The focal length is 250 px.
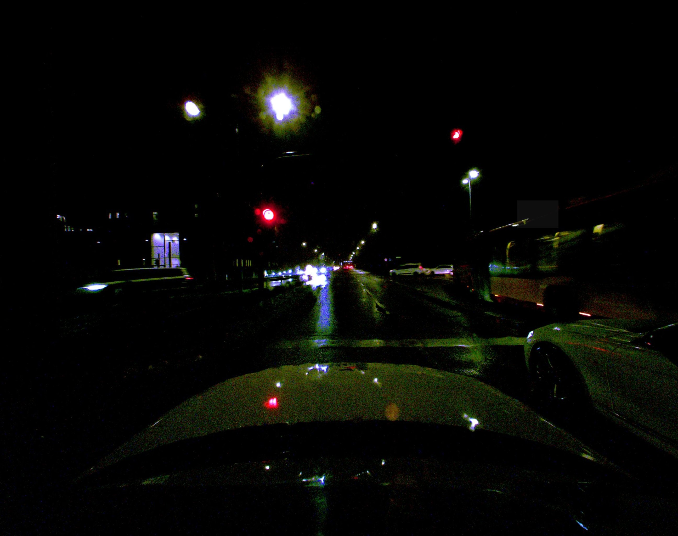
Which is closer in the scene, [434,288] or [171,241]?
[434,288]

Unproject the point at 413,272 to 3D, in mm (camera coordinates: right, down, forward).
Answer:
(9300, 792, 33766)

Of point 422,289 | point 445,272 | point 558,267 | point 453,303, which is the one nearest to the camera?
point 558,267

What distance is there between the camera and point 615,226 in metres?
4.61

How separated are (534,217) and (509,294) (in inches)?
99.9

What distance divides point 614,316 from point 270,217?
8476 mm

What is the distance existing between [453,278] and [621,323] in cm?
1840

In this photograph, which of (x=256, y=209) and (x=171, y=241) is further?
(x=171, y=241)

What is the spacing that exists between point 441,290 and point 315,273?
36.8 metres

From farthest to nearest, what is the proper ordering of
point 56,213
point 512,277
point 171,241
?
point 171,241 → point 512,277 → point 56,213

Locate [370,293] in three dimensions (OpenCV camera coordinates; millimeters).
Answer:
(1561, 1517, 14582)

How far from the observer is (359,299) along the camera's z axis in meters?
12.1

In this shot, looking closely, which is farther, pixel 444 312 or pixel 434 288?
pixel 434 288

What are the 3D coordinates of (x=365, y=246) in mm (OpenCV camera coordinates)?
(5866, -5278, 69481)

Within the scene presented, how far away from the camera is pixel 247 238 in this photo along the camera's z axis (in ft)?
203

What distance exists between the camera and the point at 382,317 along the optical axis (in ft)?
25.1

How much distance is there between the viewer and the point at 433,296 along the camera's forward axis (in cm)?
1245

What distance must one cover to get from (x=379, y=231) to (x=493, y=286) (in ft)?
165

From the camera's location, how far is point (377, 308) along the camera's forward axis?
936cm

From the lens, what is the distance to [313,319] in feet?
24.9

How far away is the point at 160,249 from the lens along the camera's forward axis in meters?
28.0

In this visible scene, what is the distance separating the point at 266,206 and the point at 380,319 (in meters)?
5.45

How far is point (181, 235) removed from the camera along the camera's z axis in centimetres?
4264
